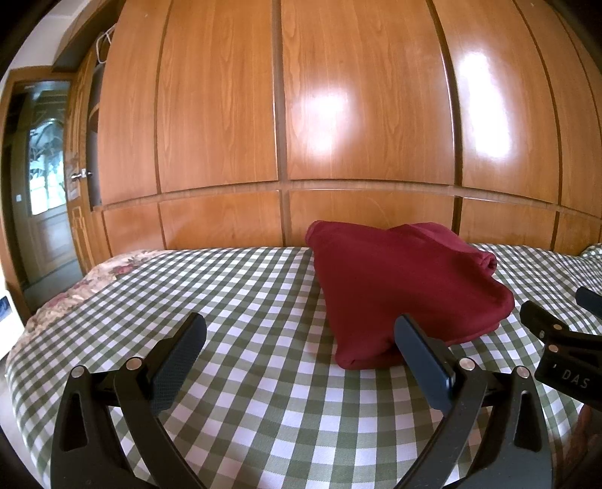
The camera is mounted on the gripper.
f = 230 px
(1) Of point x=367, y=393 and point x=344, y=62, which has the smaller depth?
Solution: Point x=367, y=393.
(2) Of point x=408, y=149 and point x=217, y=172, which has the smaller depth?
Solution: Point x=408, y=149.
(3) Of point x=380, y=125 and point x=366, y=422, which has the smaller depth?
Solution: Point x=366, y=422.
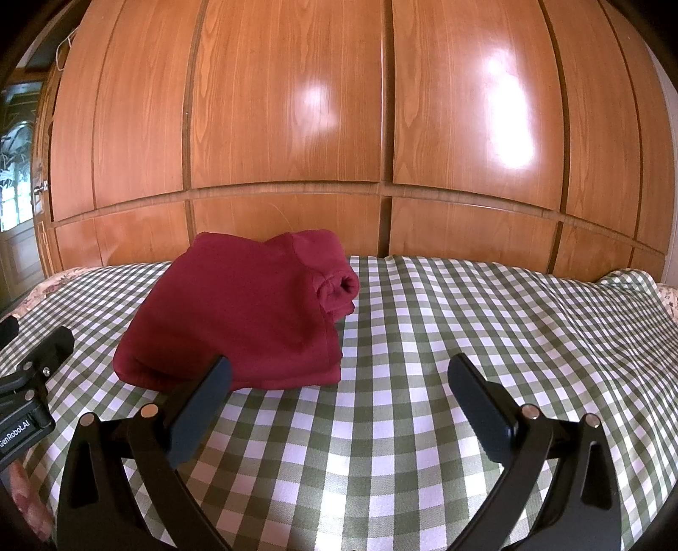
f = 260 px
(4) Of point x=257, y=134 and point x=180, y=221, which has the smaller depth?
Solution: Point x=257, y=134.
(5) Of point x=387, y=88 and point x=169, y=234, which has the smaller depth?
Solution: Point x=387, y=88.
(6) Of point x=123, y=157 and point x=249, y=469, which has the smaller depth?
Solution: Point x=249, y=469.
